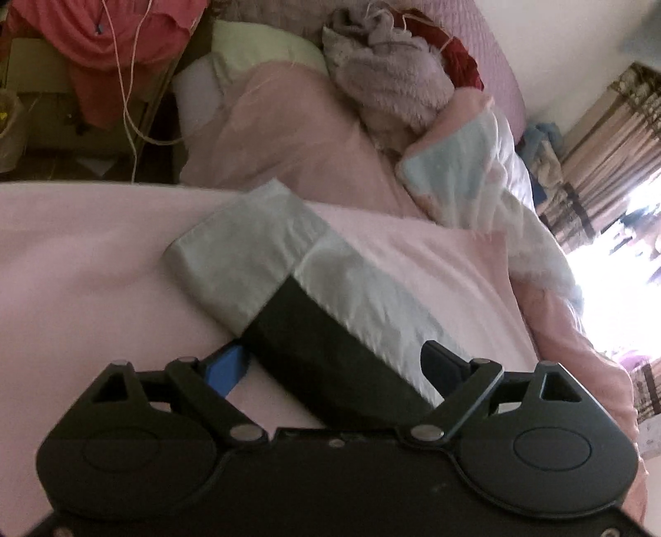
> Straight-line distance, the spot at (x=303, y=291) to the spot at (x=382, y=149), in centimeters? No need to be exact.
44
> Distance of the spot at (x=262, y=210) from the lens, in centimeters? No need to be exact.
22
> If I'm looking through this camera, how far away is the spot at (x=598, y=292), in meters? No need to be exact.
2.23
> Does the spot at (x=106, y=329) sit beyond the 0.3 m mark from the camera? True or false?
False
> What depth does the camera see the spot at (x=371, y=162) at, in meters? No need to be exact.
0.49
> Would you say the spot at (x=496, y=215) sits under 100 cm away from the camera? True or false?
True
